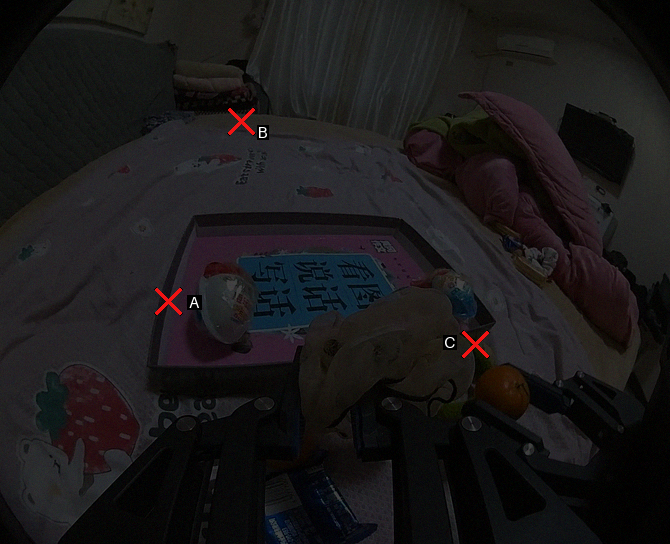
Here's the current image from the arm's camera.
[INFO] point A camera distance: 18.9 centimetres
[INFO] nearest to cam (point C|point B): Point C
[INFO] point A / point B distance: 124.2 centimetres
